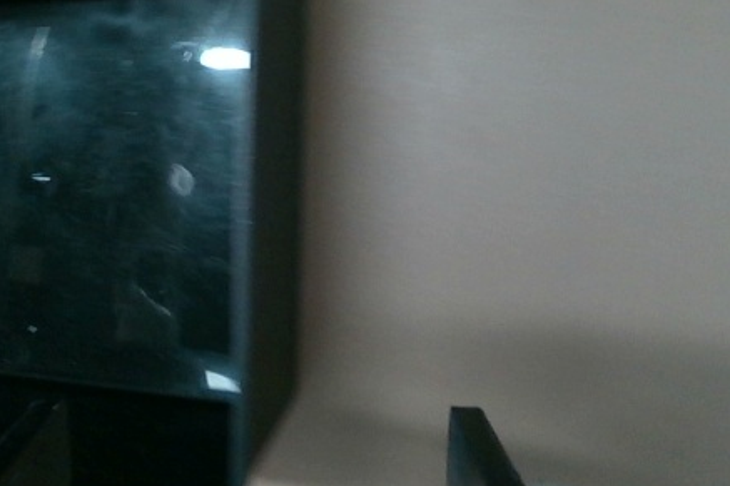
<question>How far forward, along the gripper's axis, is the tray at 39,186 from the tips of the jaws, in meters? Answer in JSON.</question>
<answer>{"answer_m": 0.213}</answer>
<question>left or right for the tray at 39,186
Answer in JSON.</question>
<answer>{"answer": "left"}</answer>
